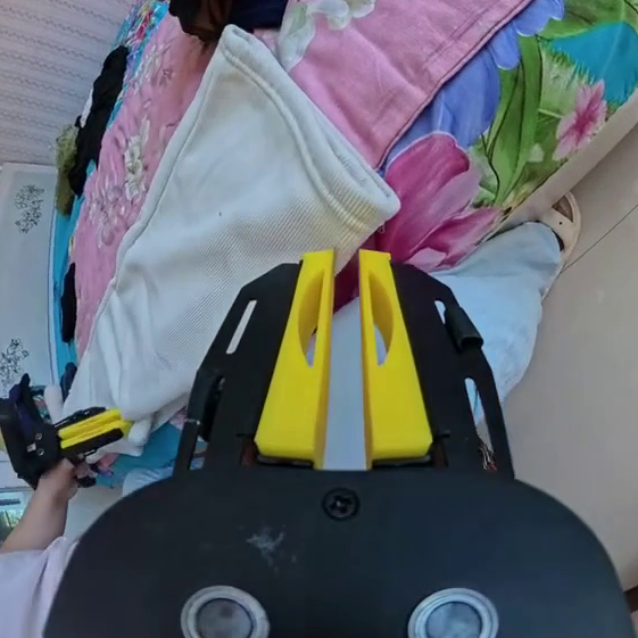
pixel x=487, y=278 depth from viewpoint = 328 mm.
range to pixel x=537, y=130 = 175 mm.
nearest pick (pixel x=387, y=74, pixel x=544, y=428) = Pixel x=387, y=74.
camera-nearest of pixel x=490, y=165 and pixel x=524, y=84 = Pixel x=524, y=84.
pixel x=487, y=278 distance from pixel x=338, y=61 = 274 mm.
